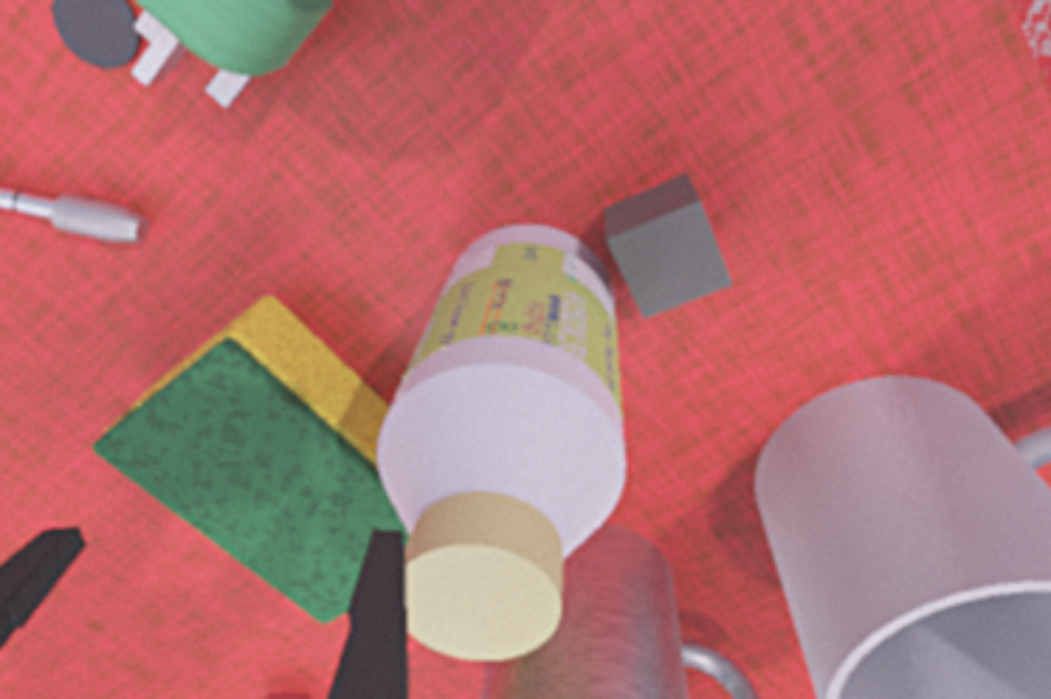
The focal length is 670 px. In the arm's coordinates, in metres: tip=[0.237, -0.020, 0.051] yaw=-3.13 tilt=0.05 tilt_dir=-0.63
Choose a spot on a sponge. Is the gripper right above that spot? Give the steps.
Sponge: at (266, 455)
Going straight down, the gripper lands at: (407, 252)
Gap right in the image ≈ -0.042 m
Gap up in the image ≈ -0.058 m
Image right, in the arm's axes = (cos(yaw), sin(yaw)) = (cos(-3.13), sin(-3.13)) = (-1.000, -0.012)
Image up, in the arm's axes = (-sin(yaw), cos(yaw)) = (0.012, -1.000)
Move = gap right × image right + gap up × image up = -0.042 × (-1.000, -0.012) + (-0.058) × (0.012, -1.000) = (0.041, 0.059) m
New position = tip + move = (0.237, -0.020) + (0.041, 0.059) = (0.278, 0.039) m
Distance to move = √(0.041² + 0.059²) = 0.072 m
Lined up (within 0.02 m)? 0.072 ≥ 0.02, so no
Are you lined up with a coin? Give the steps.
Coin: at (97, 23)
Going straight down, the gripper lands at: (407, 252)
Gap right in the image ≈ -0.081 m
Gap up in the image ≈ 0.066 m
Image right, in the arm's axes = (cos(yaw), sin(yaw)) = (cos(-3.13), sin(-3.13)) = (-1.000, -0.012)
Image up, in the arm's axes = (-sin(yaw), cos(yaw)) = (0.012, -1.000)
Move = gap right × image right + gap up × image up = -0.081 × (-1.000, -0.012) + 0.066 × (0.012, -1.000) = (0.082, -0.065) m
New position = tip + move = (0.237, -0.020) + (0.082, -0.065) = (0.319, -0.085) m
Distance to move = √(0.082² + (-0.065)²) = 0.105 m
Lined up (within 0.02 m)? 0.105 ≥ 0.02, so no
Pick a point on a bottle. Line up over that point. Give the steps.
Bottle: at (505, 441)
Going straight down, the gripper lands at: (407, 252)
Gap right in the image ≈ 0.042 m
Gap up in the image ≈ 0.002 m
Image right, in the arm's axes = (cos(yaw), sin(yaw)) = (cos(-3.13), sin(-3.13)) = (-1.000, -0.012)
Image up, in the arm's axes = (-sin(yaw), cos(yaw)) = (0.012, -1.000)
Move = gap right × image right + gap up × image up = 0.042 × (-1.000, -0.012) + 0.002 × (0.012, -1.000) = (-0.042, -0.003) m
New position = tip + move = (0.237, -0.020) + (-0.042, -0.003) = (0.195, -0.023) m
Distance to move = √((-0.042)² + (-0.003)²) = 0.042 m
Lined up before moving (within 0.02 m)? 0.042 ≥ 0.02, so no
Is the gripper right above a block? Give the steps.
Block: at (666, 246)
Going straight down, the gripper lands at: (407, 252)
Gap right in the image ≈ 0.079 m
Gap up in the image ≈ 0.016 m
Image right, in the arm's axes = (cos(yaw), sin(yaw)) = (cos(-3.13), sin(-3.13)) = (-1.000, -0.012)
Image up, in the arm's axes = (-sin(yaw), cos(yaw)) = (0.012, -1.000)
Move = gap right × image right + gap up × image up = 0.079 × (-1.000, -0.012) + 0.016 × (0.012, -1.000) = (-0.079, -0.017) m
New position = tip + move = (0.237, -0.020) + (-0.079, -0.017) = (0.158, -0.037) m
Distance to move = √((-0.079)² + (-0.017)²) = 0.081 m
Lined up (within 0.02 m)? 0.081 ≥ 0.02, so no
